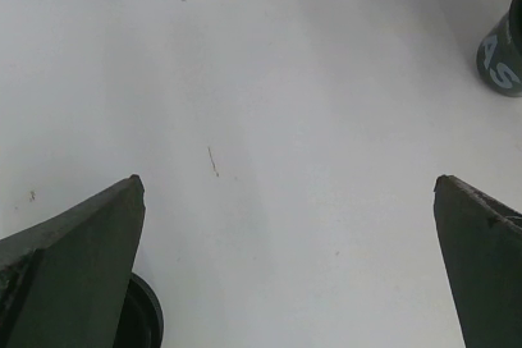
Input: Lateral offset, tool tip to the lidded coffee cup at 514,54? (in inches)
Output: right: 6.8 in
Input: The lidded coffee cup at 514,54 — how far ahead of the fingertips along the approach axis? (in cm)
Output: 20.6 cm
